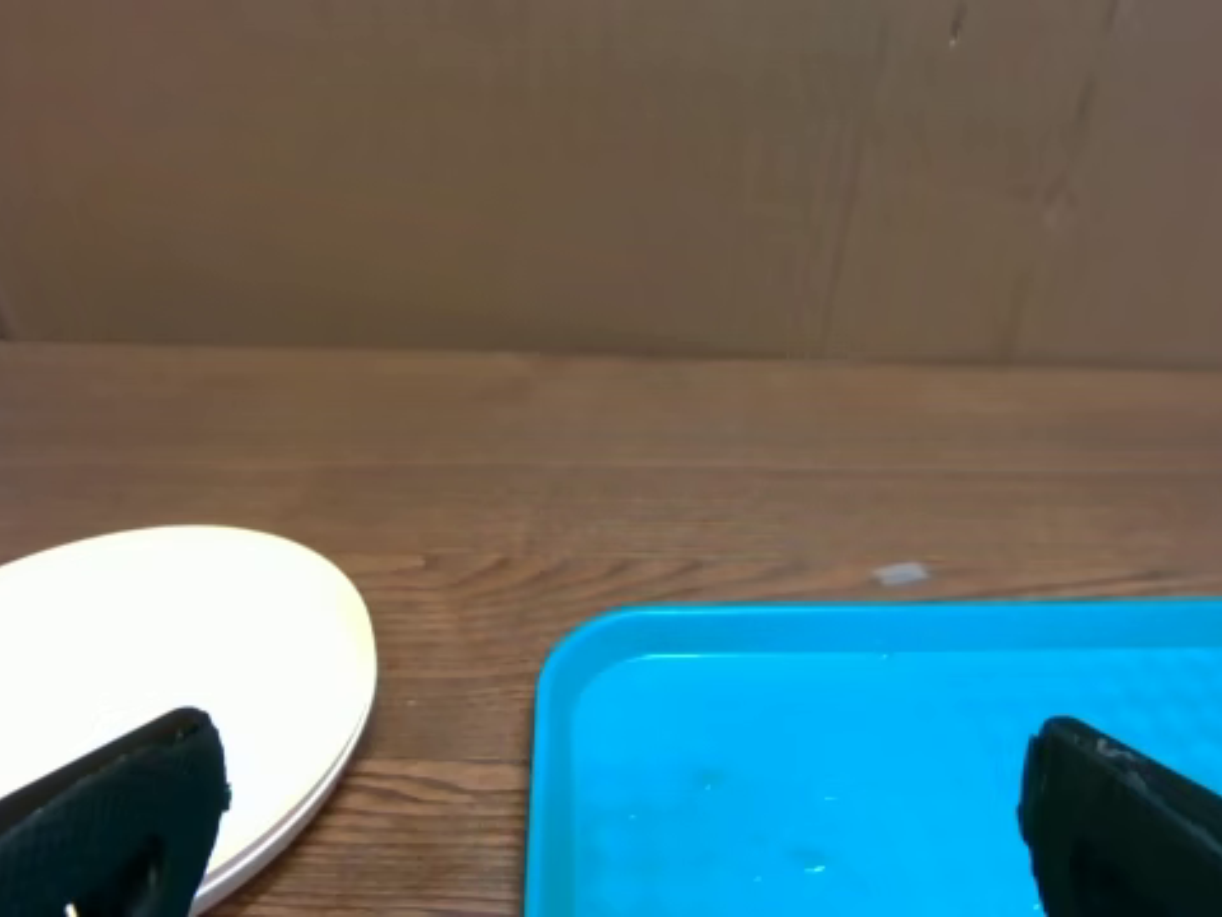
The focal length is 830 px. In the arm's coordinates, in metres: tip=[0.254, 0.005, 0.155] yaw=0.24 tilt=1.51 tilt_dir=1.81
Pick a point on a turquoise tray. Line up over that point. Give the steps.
Turquoise tray: pixel (777, 765)
Spot straight below the gripper: below the image
Gap right in the image ≈ 0.062 m
Gap up in the image ≈ 0.137 m
Image right, in the arm's axes = (cos(yaw), sin(yaw)) = (cos(0.24), sin(0.24)) = (0.971, 0.238)
Image up, in the arm's axes = (-sin(yaw), cos(yaw)) = (-0.238, 0.971)
Move = gap right × image right + gap up × image up = 0.062 × (0.971, 0.238) + 0.137 × (-0.238, 0.971) = (0.028, 0.148) m
Goal = tip + move = (0.254, 0.005) + (0.028, 0.148) = (0.282, 0.153) m
Distance to move = √(0.028² + 0.148²) = 0.151 m
Already lined up (within 0.02 m)? 0.151 ≥ 0.02, so no
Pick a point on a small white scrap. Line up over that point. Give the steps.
Small white scrap: pixel (894, 574)
Spot straight below the gripper: below the image
Gap right in the image ≈ 0.137 m
Gap up in the image ≈ 0.255 m
Image right, in the arm's axes = (cos(yaw), sin(yaw)) = (cos(0.24), sin(0.24)) = (0.971, 0.238)
Image up, in the arm's axes = (-sin(yaw), cos(yaw)) = (-0.238, 0.971)
Move = gap right × image right + gap up × image up = 0.137 × (0.971, 0.238) + 0.255 × (-0.238, 0.971) = (0.072, 0.280) m
Goal = tip + move = (0.254, 0.005) + (0.072, 0.280) = (0.326, 0.285) m
Distance to move = √(0.072² + 0.280²) = 0.289 m
Already lined up (within 0.02 m)? 0.289 ≥ 0.02, so no
